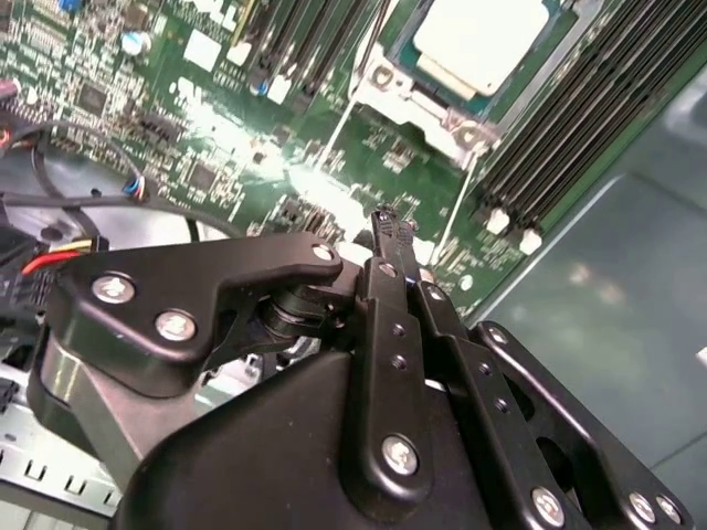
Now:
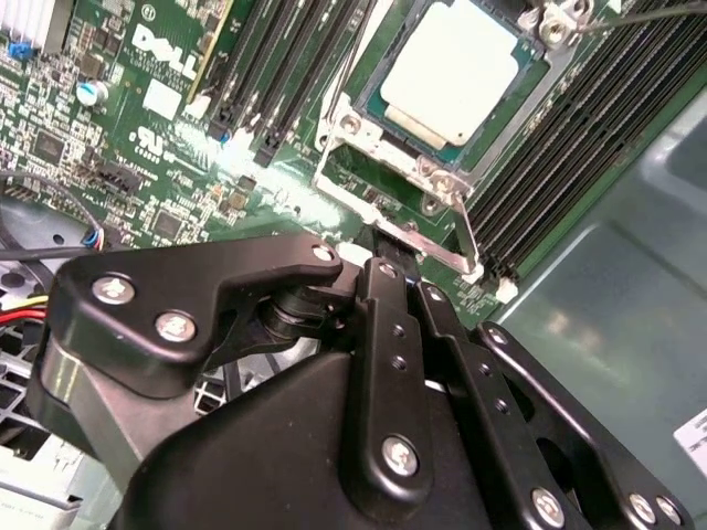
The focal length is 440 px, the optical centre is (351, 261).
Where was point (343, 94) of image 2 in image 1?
[376, 45]
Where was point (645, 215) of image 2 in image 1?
[670, 163]
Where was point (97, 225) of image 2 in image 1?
[138, 173]
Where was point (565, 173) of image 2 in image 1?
[590, 126]
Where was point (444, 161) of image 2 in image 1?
[473, 112]
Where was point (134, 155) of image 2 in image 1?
[173, 106]
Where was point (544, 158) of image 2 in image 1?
[569, 110]
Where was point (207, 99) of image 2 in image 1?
[248, 47]
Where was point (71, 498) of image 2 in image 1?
hidden
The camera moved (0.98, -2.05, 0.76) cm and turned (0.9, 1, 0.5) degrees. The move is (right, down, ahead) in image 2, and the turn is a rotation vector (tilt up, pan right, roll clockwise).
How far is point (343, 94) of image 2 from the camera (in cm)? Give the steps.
Same point in image 1: (376, 45)
Lens distortion: small
Without the rotation = (376, 45) rotated by (-0.9, -1, -0.5) degrees = (366, 54)
Shift in y = 54 − 94 = -40 px
Pixels from centre = 54 − 261 = -207 px
Depth = (focal length × move down − pixels from centre × move ahead) ÷ shift = (440 × (-2.05) − (-207) × 0.76) ÷ (-40) = (-902 − (-157.32)) ÷ (-40) = -744.68 ÷ (-40) = 18.6 cm
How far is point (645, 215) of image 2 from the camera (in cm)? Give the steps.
Same point in image 1: (670, 163)
Lens distortion: small
Without the rotation = (670, 163) rotated by (-0.9, -1, -0.5) degrees = (657, 169)
Shift in y = 169 − 215 = -46 px
Pixels from centre = 169 − 261 = -92 px
Depth = (focal length × move down − pixels from centre × move ahead) ÷ shift = (440 × (-2.05) − (-92) × 0.76) ÷ (-46) = (-902 − (-69.92)) ÷ (-46) = -832.08 ÷ (-46) = 18.1 cm
